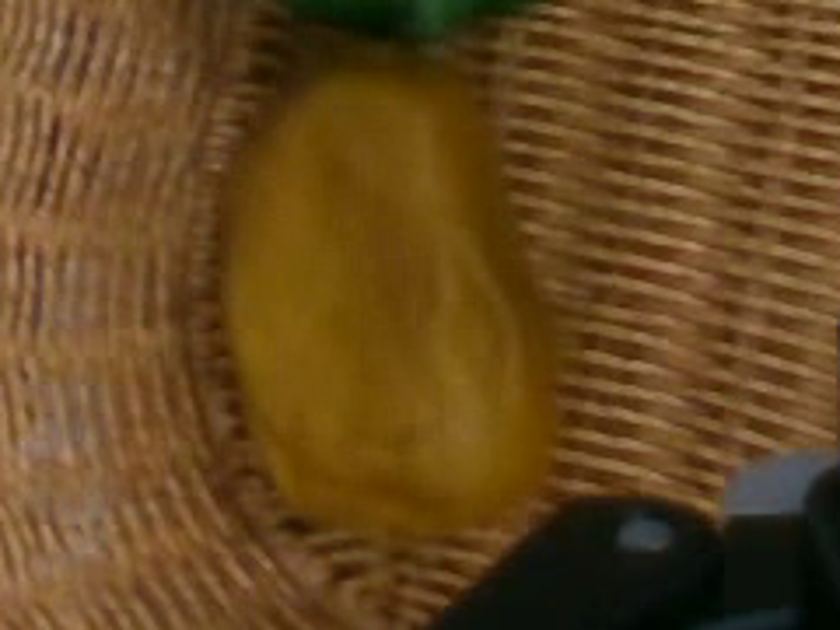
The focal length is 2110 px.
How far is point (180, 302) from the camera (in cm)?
43.9
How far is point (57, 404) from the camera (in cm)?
41.7
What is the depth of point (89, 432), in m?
0.419
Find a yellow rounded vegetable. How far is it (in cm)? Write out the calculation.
Location: (386, 313)
Opposite edges: (307, 85), (452, 527)
Span in the image = √((452 - 307)² + (527 - 85)²) = 465 px
Physical span ≈ 8.5 cm
Depth = focal length · physical span / span in the image = 2110 · 8.5 / 465 = 38.6 cm
